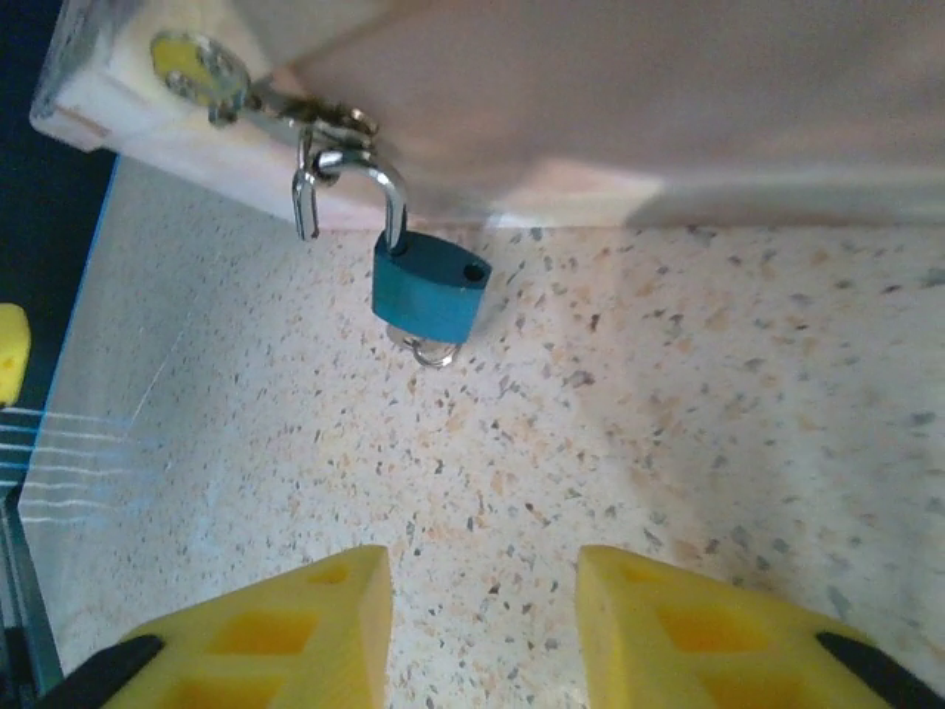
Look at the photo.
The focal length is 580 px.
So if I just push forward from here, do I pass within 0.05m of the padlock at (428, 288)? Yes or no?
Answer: yes
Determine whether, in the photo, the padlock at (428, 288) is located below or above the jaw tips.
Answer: The padlock at (428, 288) appears above the jaw tips in the photo.
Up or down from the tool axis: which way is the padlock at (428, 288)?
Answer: Move the gripper up.
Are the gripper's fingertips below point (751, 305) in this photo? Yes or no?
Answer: Yes.
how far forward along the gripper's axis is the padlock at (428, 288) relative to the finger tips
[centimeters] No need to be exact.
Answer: It's 5cm.
